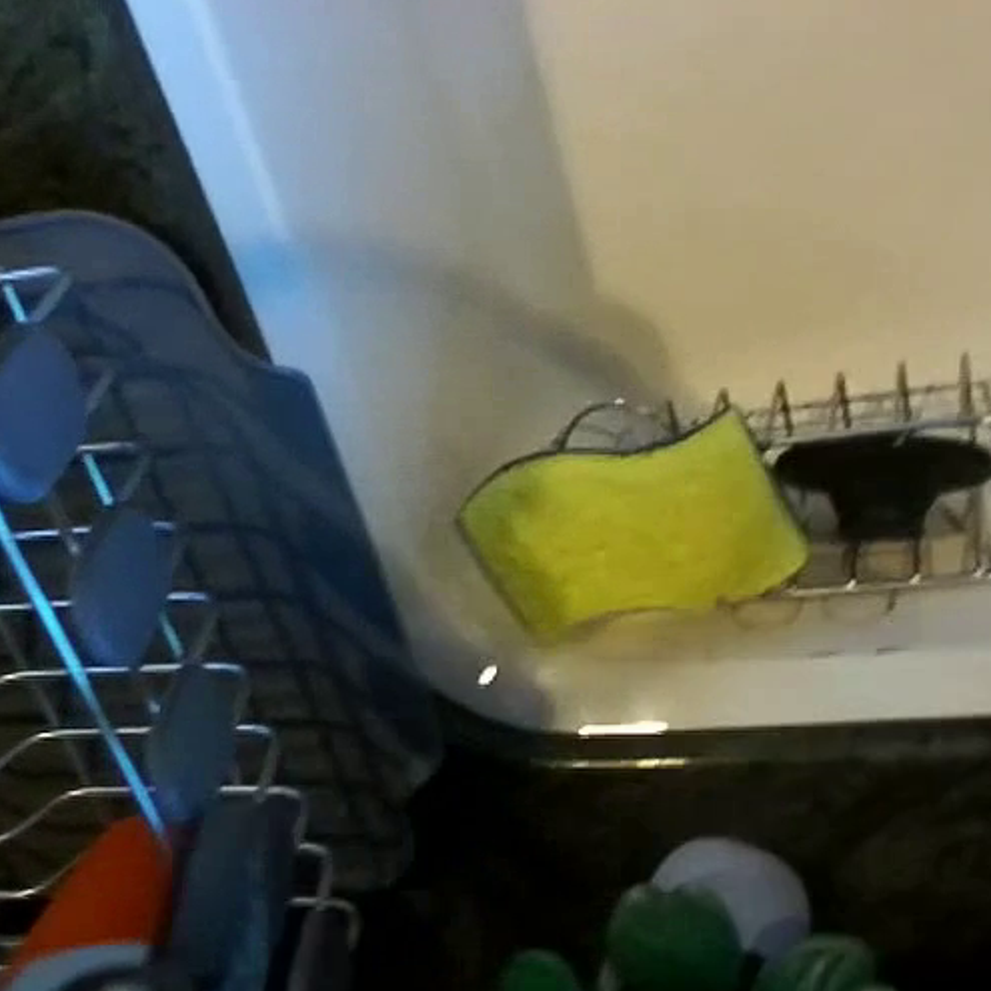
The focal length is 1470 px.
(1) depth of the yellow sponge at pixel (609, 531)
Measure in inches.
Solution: 22.4
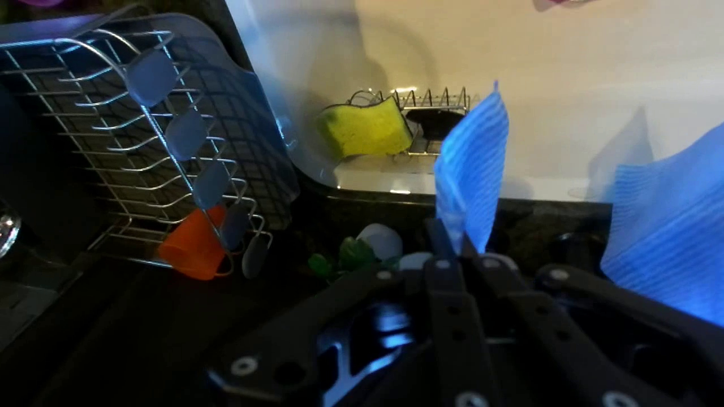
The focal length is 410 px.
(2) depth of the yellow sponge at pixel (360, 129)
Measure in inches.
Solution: 21.2
